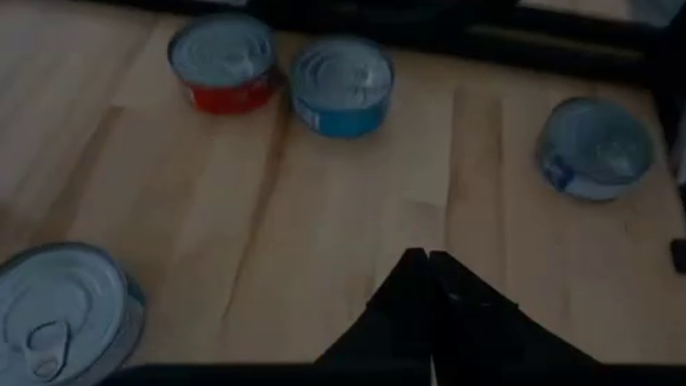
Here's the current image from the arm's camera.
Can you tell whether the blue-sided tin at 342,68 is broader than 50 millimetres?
Yes
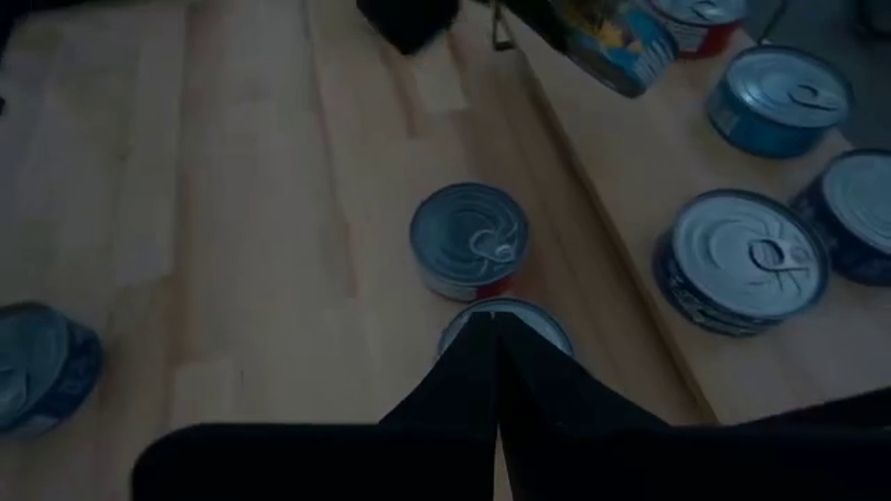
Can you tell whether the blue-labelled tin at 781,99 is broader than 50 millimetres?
Yes
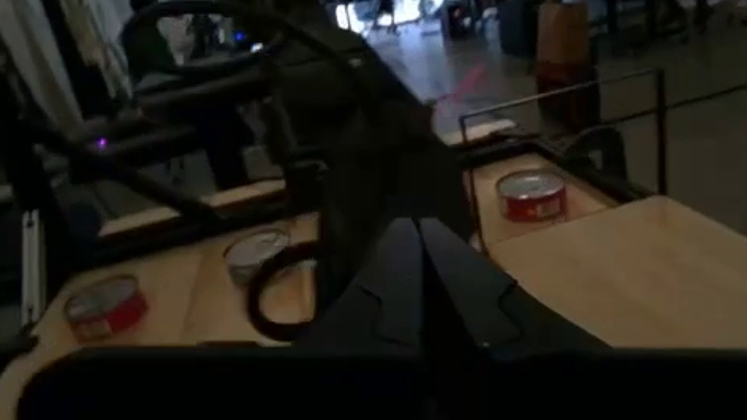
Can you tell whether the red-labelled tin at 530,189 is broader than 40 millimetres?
Yes
